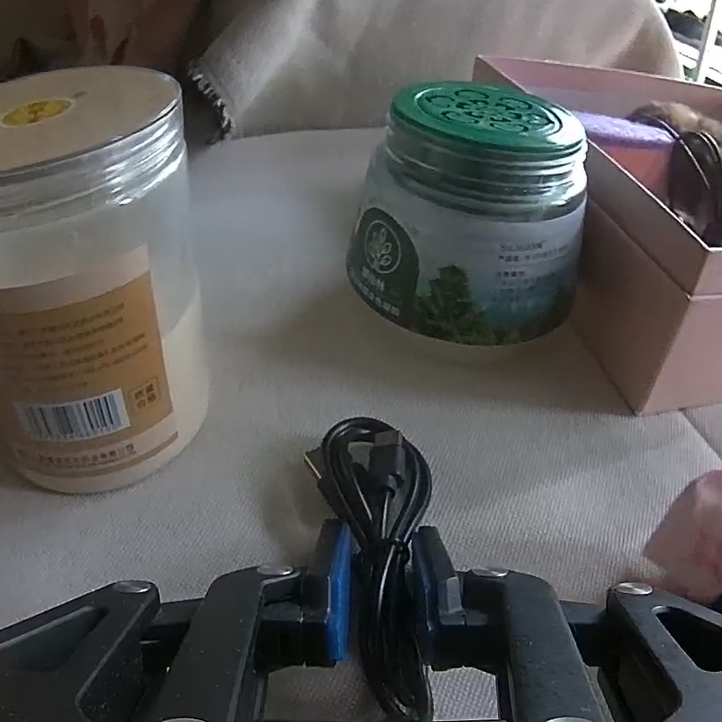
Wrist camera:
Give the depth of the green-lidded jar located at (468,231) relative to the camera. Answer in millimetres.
195
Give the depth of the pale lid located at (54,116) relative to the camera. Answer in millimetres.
131
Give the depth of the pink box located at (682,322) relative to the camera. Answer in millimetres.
194
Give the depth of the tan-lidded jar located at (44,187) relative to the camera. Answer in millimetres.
118
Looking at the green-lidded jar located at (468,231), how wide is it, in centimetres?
7.3
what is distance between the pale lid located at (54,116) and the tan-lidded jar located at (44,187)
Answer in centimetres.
2.7
